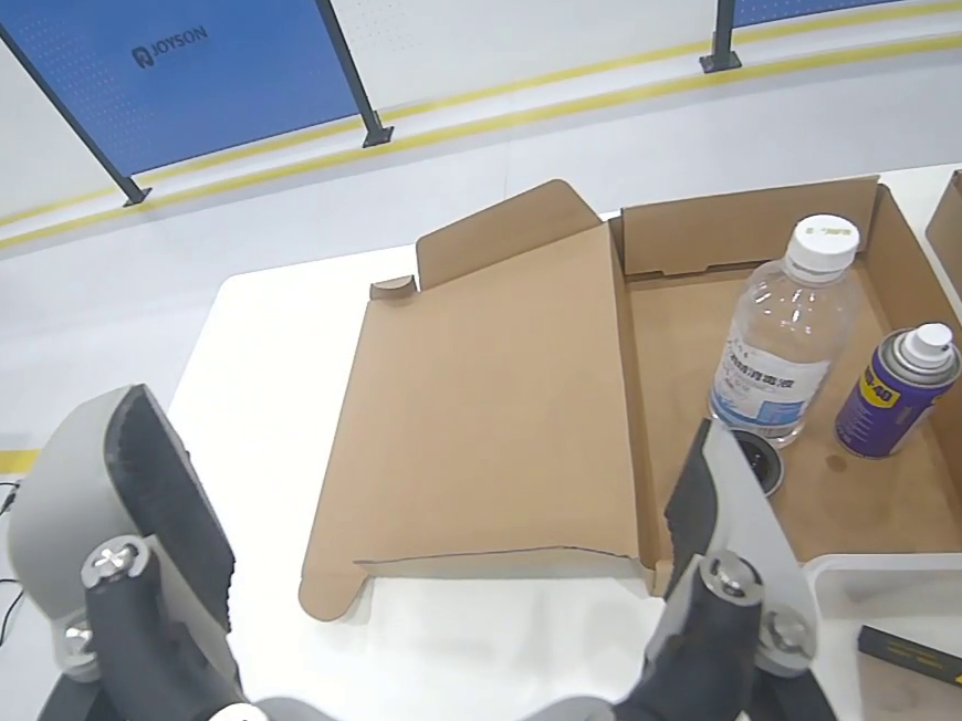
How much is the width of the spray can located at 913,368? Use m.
Just about 0.045 m.
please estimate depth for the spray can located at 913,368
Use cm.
It's roughly 29.1 cm from the lens.
